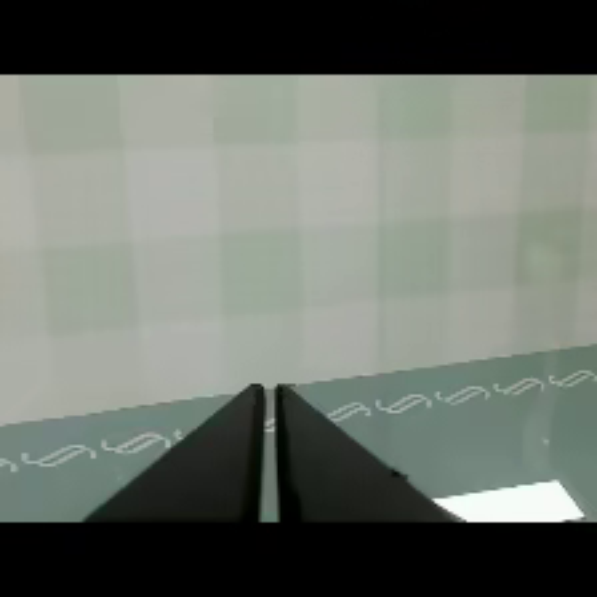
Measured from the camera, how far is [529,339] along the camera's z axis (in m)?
0.355

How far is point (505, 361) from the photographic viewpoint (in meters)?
0.354

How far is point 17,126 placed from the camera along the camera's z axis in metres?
0.266

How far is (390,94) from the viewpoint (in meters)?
0.304

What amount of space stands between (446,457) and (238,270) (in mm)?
160

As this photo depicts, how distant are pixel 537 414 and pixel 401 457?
8.6 centimetres

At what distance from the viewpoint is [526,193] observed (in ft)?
1.097

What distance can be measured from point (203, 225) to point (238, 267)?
0.026 metres

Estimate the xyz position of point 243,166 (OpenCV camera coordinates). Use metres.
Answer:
(-0.016, -0.065, 0.294)

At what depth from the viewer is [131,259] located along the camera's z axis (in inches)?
11.43

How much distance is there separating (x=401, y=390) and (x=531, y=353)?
0.080 m

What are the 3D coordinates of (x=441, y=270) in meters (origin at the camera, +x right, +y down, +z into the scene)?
(0.084, -0.020, 0.332)

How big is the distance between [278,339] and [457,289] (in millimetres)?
99

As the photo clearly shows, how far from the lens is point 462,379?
34.9 centimetres

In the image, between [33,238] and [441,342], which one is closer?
[33,238]

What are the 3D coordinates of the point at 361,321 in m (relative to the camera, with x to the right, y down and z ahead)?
(0.042, 0.006, 0.326)

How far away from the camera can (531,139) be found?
0.328 meters

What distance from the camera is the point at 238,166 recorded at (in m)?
0.293

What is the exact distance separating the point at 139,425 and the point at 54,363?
50 millimetres

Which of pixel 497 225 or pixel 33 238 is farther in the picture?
pixel 497 225
